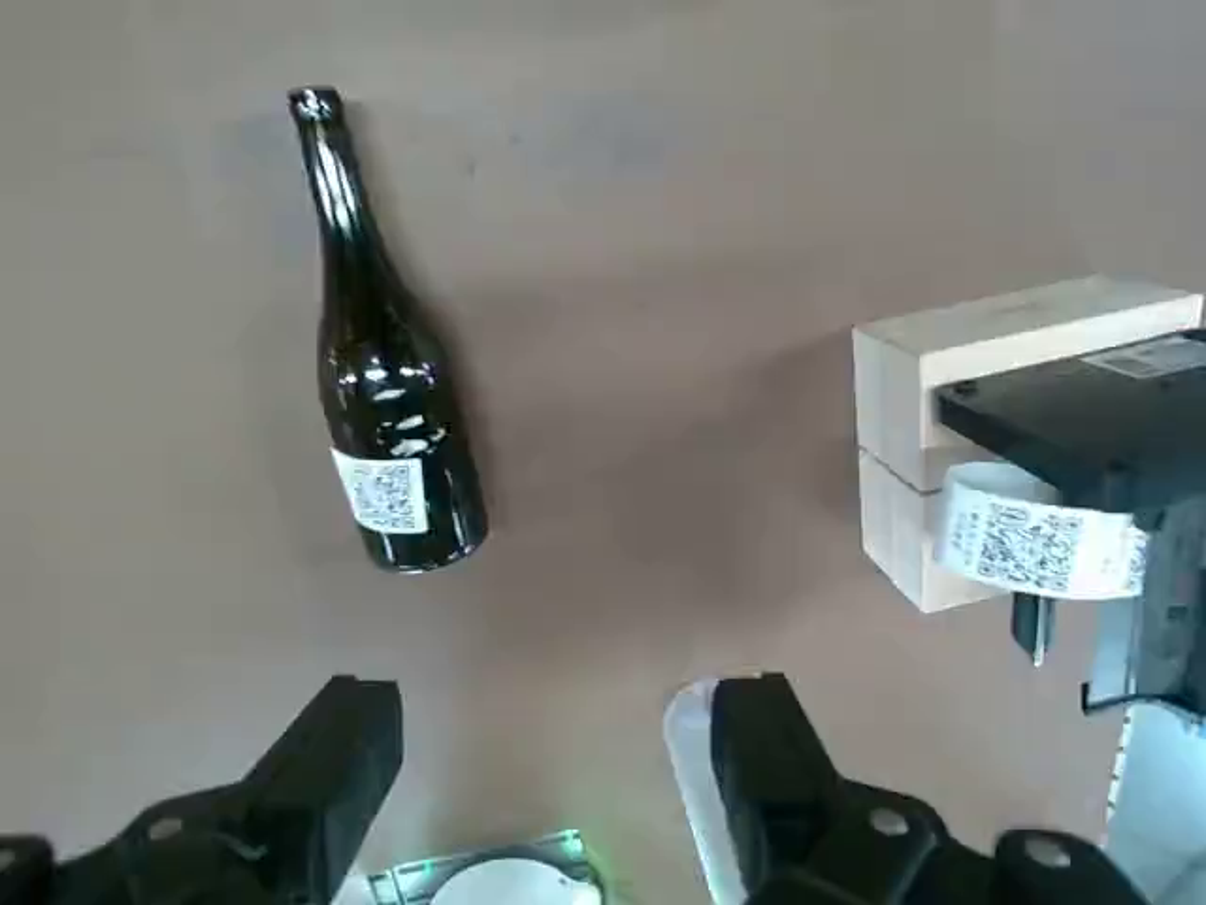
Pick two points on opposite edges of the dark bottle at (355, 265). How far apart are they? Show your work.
Physical size: about 29.3 cm
Opposite edges: (311, 87), (432, 570)
Apparent size = sqrt((432 - 311)^2 + (570 - 87)^2) = 498 px
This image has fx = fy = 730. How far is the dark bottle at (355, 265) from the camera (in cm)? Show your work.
Distance = focal length * physical size / apparent size = 730 * 29.3 / 498 = 42.9 cm
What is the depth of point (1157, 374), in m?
0.420
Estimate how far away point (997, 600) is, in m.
0.660
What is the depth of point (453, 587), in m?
0.575
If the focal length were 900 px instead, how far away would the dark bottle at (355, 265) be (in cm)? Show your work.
Distance = focal length * physical size / apparent size = 900 * 29.3 / 498 = 53.0 cm
